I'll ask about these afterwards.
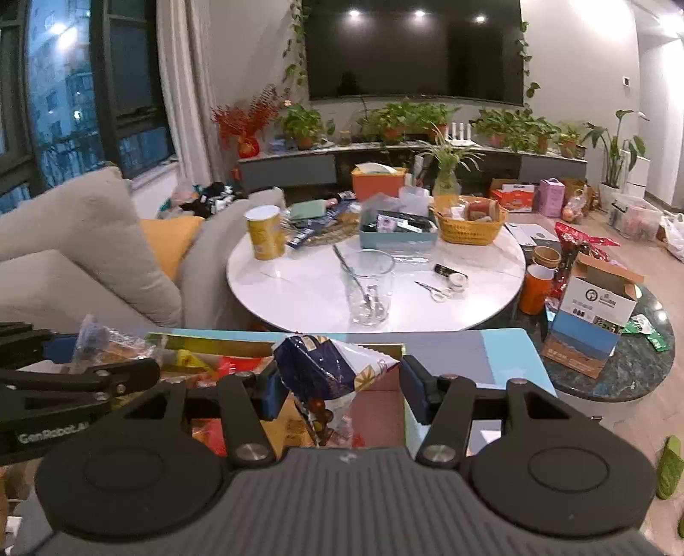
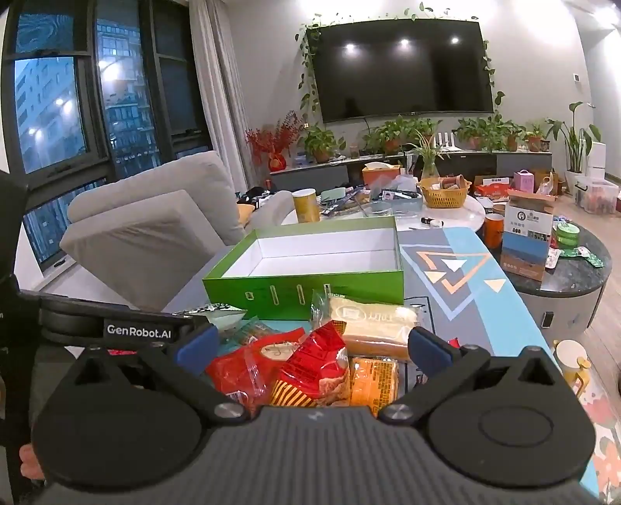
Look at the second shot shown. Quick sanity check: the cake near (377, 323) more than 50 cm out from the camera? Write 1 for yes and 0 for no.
0
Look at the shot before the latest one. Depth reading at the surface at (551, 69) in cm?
158.2
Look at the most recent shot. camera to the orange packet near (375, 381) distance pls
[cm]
22.6
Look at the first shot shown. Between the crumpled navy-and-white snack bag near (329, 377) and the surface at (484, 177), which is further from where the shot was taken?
surface at (484, 177)
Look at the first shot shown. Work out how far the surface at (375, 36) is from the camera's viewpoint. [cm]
162.7
